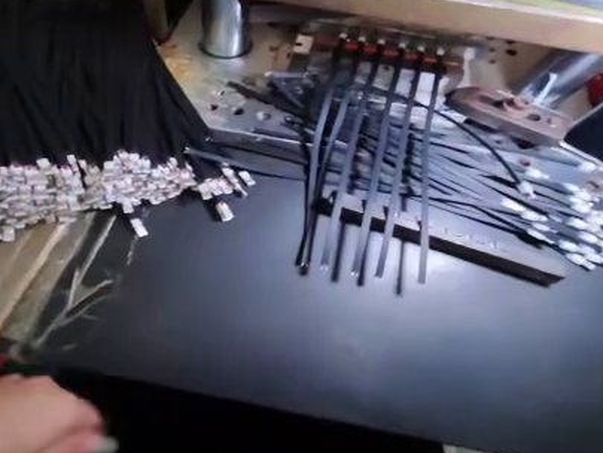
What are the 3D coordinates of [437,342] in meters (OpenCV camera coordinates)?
(0.089, 0.100, 0.354)

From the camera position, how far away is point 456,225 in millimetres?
381

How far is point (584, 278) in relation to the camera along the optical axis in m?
0.399

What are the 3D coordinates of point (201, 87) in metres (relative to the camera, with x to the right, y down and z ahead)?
(-0.096, -0.177, 0.413)

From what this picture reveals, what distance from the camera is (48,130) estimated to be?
0.982 ft

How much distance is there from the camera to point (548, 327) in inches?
14.81

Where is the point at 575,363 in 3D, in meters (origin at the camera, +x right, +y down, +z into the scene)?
(0.182, 0.117, 0.367)

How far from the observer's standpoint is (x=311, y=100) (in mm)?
411

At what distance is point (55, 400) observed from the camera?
0.935 feet

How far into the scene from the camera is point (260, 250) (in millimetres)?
356

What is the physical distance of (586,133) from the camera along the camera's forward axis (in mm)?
444

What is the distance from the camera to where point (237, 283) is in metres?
0.342
